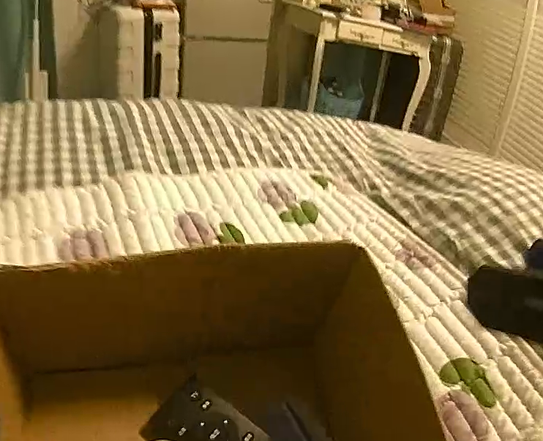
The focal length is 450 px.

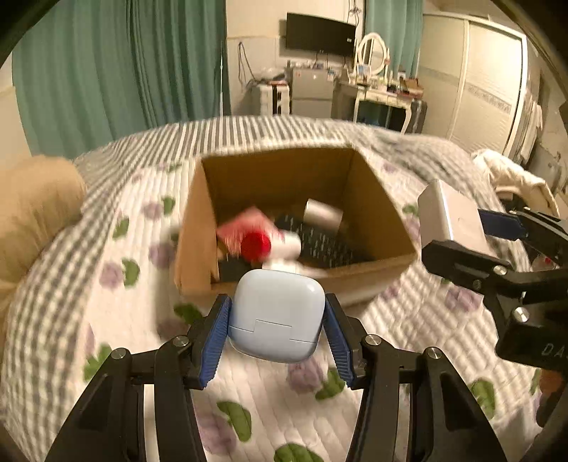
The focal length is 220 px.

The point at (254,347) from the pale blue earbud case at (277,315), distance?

The point at (254,347) and the pale blue earbud case at (277,315) sit about 2.2 cm from each other.

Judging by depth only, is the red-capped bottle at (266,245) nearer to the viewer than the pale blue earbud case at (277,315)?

No.

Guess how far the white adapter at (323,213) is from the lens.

Along the camera's viewing axis, the white adapter at (323,213) is 29.1 cm out.

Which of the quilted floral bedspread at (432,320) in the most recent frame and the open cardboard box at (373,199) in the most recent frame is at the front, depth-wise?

Comparing the quilted floral bedspread at (432,320) in the most recent frame and the open cardboard box at (373,199) in the most recent frame, the smaller distance from the camera belongs to the quilted floral bedspread.

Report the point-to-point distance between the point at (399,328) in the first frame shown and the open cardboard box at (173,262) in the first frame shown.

From the point at (399,328) in the first frame shown to the open cardboard box at (173,262) in the first frame shown it is 12.6 cm.

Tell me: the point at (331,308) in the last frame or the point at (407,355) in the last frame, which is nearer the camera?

Measured from the camera, the closer of the point at (331,308) in the last frame and the point at (407,355) in the last frame is the point at (407,355) in the last frame.

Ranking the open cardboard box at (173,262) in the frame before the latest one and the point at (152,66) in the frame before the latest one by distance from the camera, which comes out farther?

When the open cardboard box at (173,262) in the frame before the latest one and the point at (152,66) in the frame before the latest one are compared by camera distance, the farther is the point at (152,66) in the frame before the latest one.

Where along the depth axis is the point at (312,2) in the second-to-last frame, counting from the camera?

The distance from the camera to the point at (312,2) in the second-to-last frame is 203.0 cm.

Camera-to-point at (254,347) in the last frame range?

From the lens, the point at (254,347) in the last frame is about 10.3 cm away.

